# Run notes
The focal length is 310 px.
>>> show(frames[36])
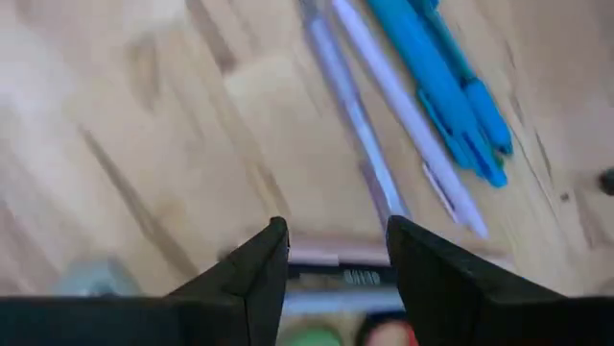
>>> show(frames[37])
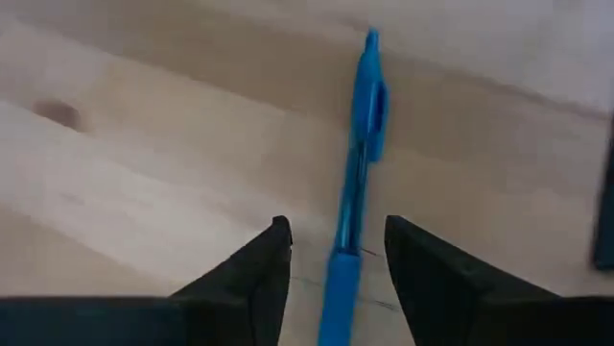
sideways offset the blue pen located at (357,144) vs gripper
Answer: Right by 0.9 cm.
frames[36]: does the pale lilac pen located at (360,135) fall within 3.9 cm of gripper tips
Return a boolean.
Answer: False
